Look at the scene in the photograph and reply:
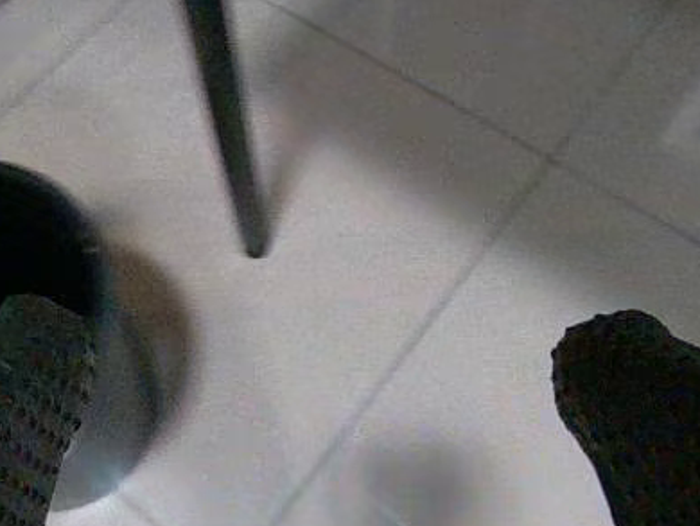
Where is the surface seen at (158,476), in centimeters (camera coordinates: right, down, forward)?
(-17.8, 20.0, 66.5)

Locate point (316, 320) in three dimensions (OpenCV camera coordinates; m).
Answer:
(-0.033, 0.057, 0.725)

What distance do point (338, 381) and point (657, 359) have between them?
24.66 inches

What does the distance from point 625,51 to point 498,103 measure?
0.541 feet

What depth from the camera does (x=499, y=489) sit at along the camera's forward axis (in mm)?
668

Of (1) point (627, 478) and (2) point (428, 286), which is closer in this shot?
(1) point (627, 478)

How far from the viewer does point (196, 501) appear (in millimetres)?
658

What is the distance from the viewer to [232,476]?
66.7cm

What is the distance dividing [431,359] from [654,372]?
2.079ft

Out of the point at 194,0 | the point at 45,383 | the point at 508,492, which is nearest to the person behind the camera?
the point at 45,383

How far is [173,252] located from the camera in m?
0.745

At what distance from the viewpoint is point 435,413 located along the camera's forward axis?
2.275 feet

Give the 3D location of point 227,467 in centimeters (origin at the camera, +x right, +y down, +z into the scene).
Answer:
(-11.4, 19.1, 67.0)

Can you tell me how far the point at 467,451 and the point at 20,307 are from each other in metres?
0.632

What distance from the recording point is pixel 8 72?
32.64 inches

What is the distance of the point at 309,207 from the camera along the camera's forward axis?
0.771m

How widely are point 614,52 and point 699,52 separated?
9.5cm

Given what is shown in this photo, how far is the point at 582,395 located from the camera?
99mm

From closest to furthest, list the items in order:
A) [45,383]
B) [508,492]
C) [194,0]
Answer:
[45,383], [194,0], [508,492]

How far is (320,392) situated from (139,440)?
175 millimetres

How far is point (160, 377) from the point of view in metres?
0.699

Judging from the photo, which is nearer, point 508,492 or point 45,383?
point 45,383

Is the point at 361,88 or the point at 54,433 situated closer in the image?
the point at 54,433
